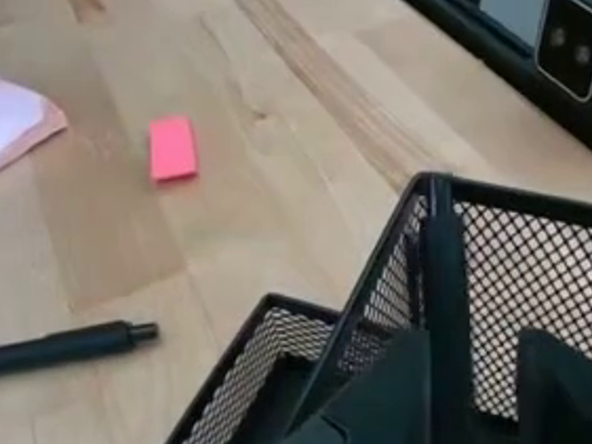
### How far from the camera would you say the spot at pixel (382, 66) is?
0.382 m

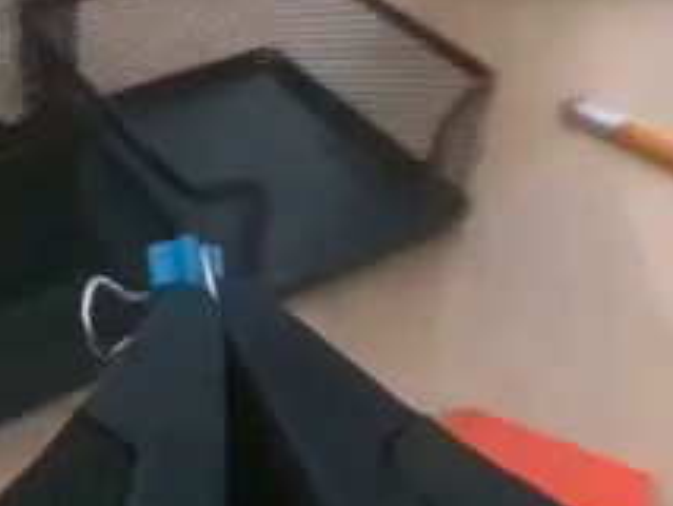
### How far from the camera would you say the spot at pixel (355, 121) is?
0.346 m

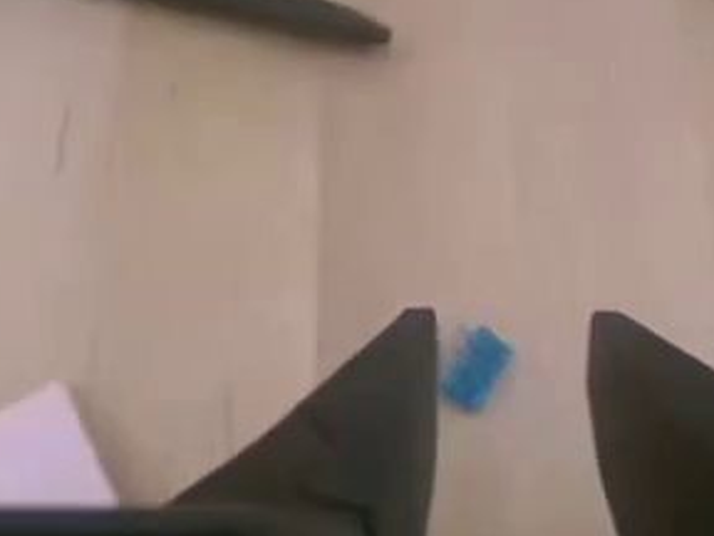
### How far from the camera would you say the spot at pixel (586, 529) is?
0.160 m

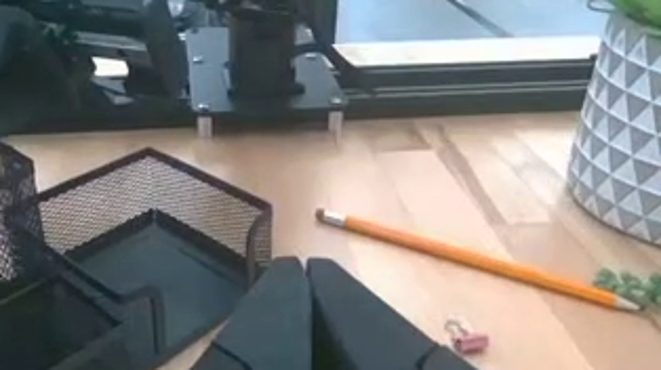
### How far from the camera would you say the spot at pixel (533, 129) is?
0.587 m

